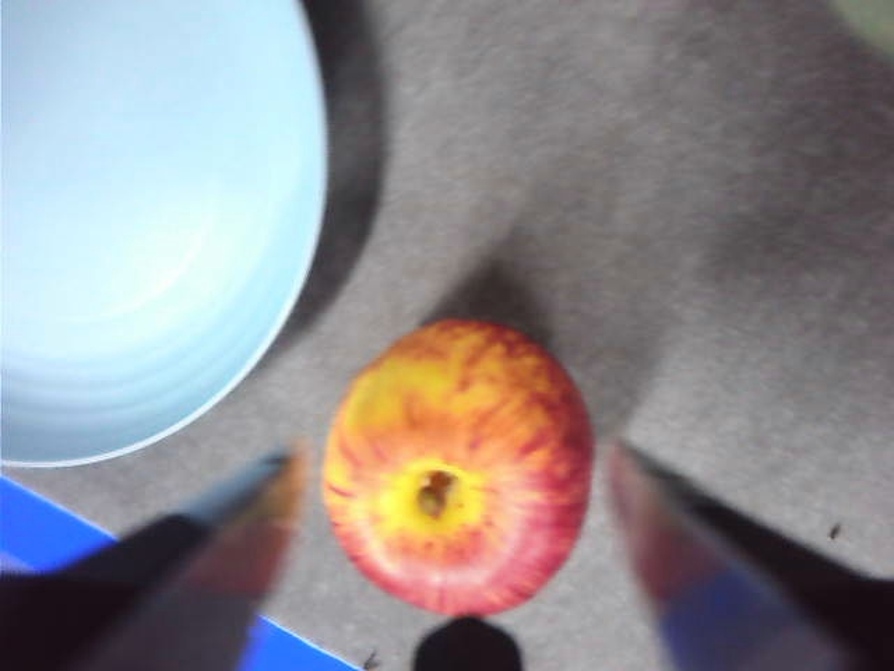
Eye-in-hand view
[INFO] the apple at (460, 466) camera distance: 13.5 centimeters
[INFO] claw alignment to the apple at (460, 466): right by 0.1 centimeters / down by 0.3 centimeters
